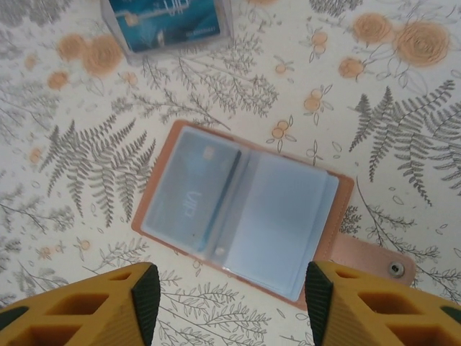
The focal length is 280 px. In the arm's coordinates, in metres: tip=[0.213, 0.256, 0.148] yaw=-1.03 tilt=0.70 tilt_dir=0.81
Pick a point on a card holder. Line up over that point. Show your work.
Card holder: at (288, 217)
Where the gripper would land: (268, 251)
Offset right in the image ≈ 0.015 m
Offset up in the image ≈ 0.025 m
Image right, in the arm's axes = (cos(yaw), sin(yaw)) = (cos(-1.03), sin(-1.03)) = (0.515, -0.857)
Image up, in the arm's axes = (-sin(yaw), cos(yaw)) = (0.857, 0.515)
Move = offset right × image right + offset up × image up = 0.015 × (0.515, -0.857) + 0.025 × (0.857, 0.515) = (0.029, 0.000) m
Target = tip + move = (0.213, 0.256) + (0.029, 0.000) = (0.242, 0.256) m
Distance to move = √(0.029² + 0.000²) = 0.029 m
Lined up before the move (within 0.02 m)? 0.029 ≥ 0.02, so no
